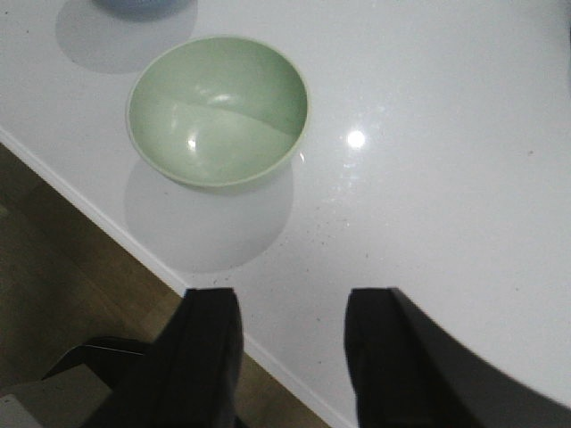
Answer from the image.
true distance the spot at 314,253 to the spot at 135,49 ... 25.7 cm
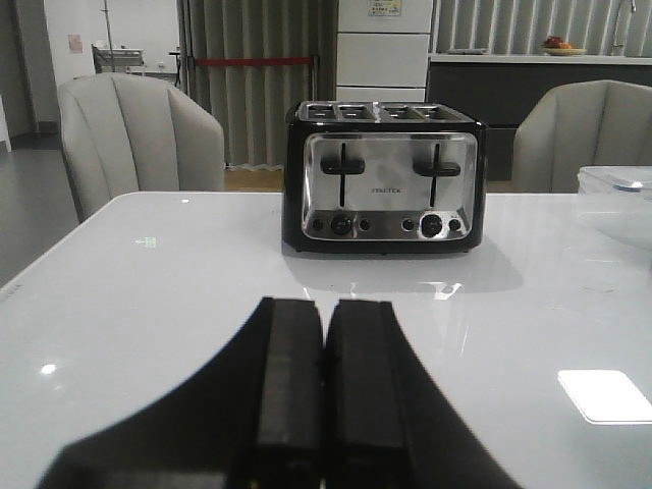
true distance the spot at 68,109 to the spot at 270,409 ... 147.7 cm
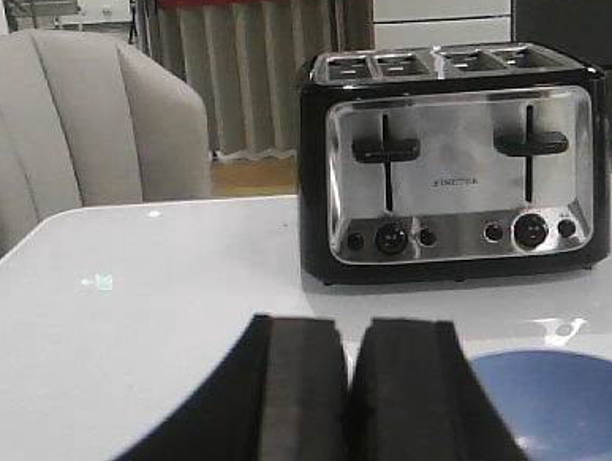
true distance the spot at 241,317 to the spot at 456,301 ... 17.3 cm
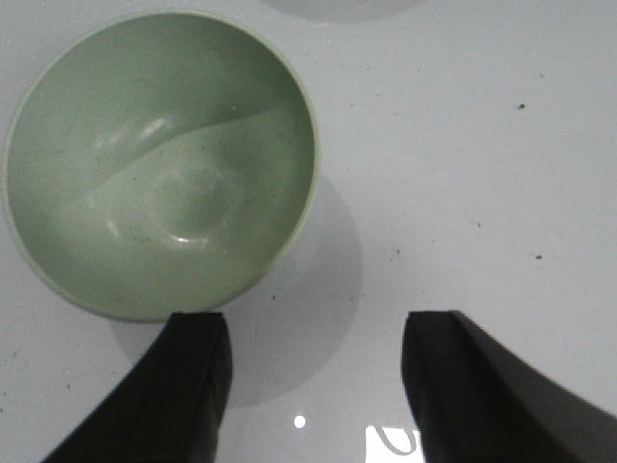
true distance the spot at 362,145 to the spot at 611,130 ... 13.3 cm
